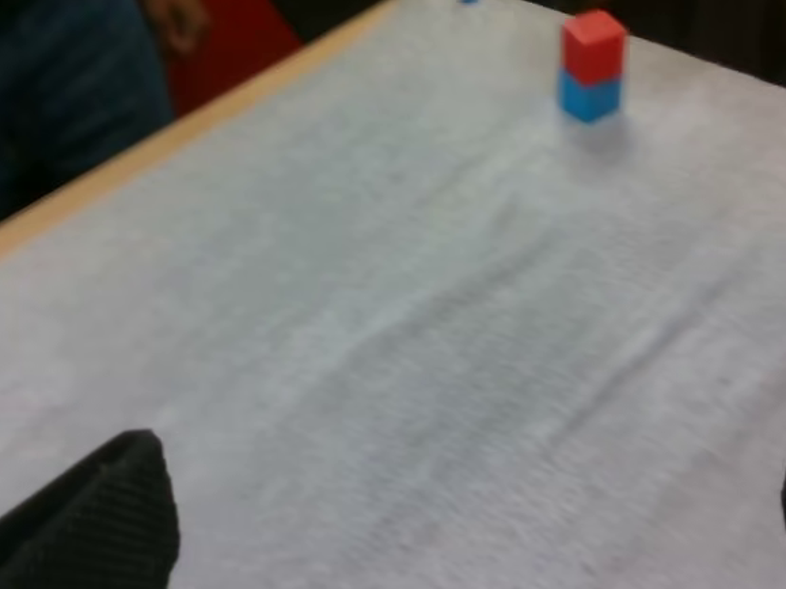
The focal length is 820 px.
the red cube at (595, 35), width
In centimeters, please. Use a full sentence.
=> From the image, the width of the red cube at (595, 35) is estimated at 4.8 cm.
